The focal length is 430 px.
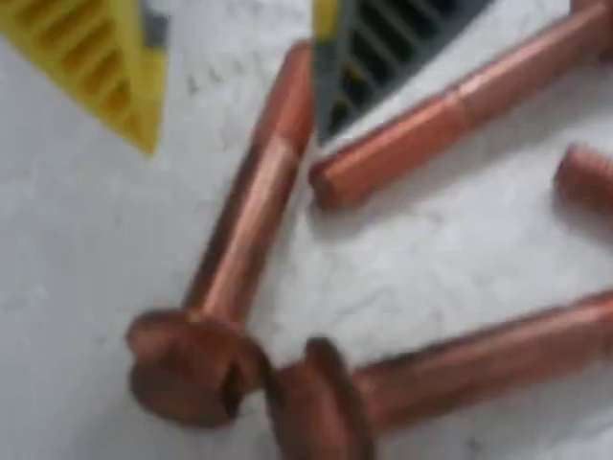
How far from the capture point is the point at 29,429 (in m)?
0.201

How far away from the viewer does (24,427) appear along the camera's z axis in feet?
0.658

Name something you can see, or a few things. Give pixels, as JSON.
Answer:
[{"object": "pitted white foam sheet", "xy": [78, 269]}]
